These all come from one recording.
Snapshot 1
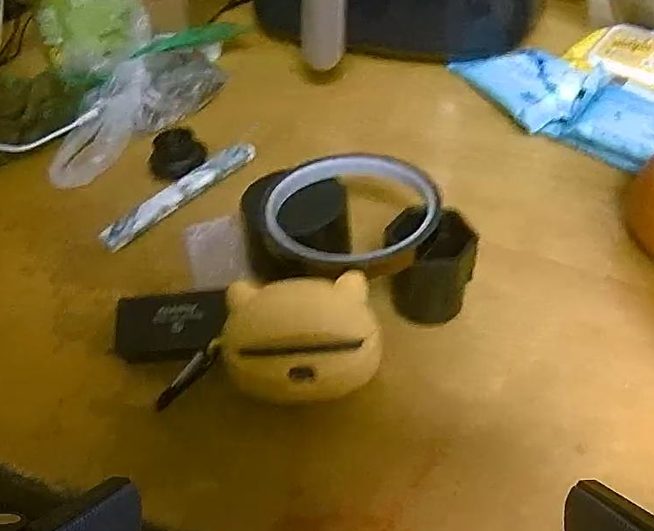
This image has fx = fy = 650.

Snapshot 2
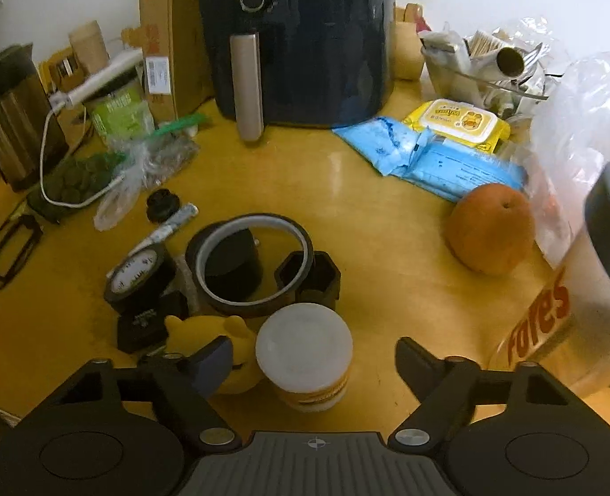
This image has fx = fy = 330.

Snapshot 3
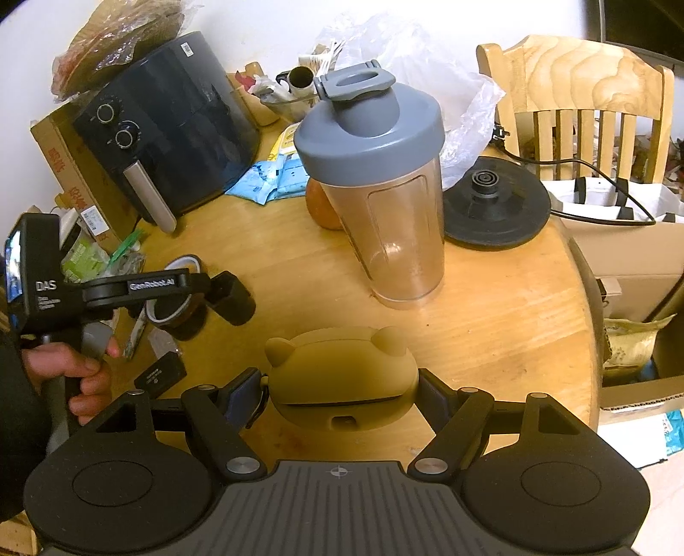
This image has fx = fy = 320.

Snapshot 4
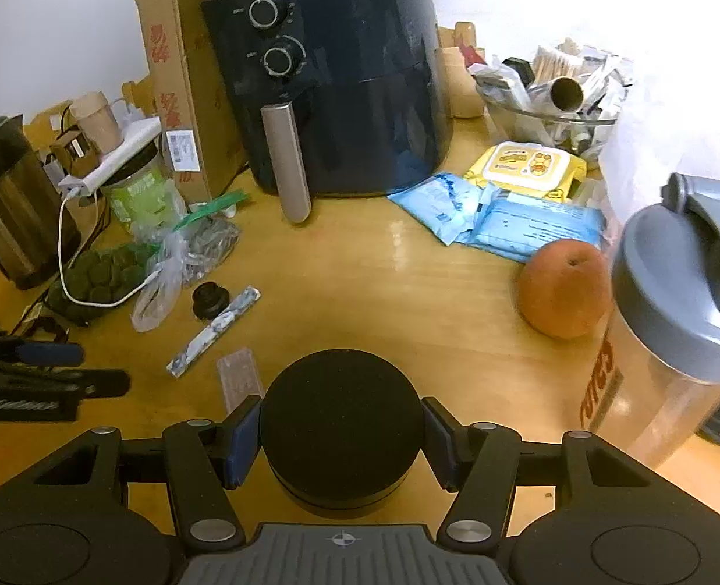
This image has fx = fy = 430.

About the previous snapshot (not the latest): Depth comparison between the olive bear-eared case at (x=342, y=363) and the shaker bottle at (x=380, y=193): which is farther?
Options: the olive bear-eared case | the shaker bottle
the shaker bottle
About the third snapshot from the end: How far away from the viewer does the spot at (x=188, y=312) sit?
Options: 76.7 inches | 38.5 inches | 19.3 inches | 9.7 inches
9.7 inches
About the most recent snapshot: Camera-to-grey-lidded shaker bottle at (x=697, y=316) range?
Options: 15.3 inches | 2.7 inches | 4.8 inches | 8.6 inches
4.8 inches
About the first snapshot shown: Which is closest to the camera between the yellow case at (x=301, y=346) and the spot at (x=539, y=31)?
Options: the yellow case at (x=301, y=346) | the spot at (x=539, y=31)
the yellow case at (x=301, y=346)
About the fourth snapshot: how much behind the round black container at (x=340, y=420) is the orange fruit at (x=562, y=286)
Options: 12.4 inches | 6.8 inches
6.8 inches
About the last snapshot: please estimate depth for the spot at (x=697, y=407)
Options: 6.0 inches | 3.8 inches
6.0 inches
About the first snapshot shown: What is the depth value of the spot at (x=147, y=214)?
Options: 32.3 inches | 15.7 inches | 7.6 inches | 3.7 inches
15.7 inches
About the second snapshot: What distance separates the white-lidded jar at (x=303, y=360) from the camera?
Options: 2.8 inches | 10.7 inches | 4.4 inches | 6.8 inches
6.8 inches
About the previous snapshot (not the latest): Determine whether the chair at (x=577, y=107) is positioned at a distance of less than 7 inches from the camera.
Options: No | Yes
No
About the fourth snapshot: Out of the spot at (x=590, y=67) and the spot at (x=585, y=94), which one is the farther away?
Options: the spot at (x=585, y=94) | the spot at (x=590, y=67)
the spot at (x=590, y=67)
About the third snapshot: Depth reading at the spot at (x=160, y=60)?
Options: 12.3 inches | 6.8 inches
12.3 inches
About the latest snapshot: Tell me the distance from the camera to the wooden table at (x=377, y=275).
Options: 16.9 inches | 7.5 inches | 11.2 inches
16.9 inches
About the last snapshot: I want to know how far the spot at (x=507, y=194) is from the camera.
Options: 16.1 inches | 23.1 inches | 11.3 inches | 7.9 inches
16.1 inches
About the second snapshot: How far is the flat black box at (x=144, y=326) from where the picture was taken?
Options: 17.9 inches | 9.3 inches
9.3 inches
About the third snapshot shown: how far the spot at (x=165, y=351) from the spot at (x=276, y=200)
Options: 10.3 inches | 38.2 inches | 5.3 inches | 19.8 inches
10.3 inches
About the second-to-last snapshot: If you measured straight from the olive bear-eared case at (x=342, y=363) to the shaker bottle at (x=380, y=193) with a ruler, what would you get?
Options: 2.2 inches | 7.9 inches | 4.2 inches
4.2 inches
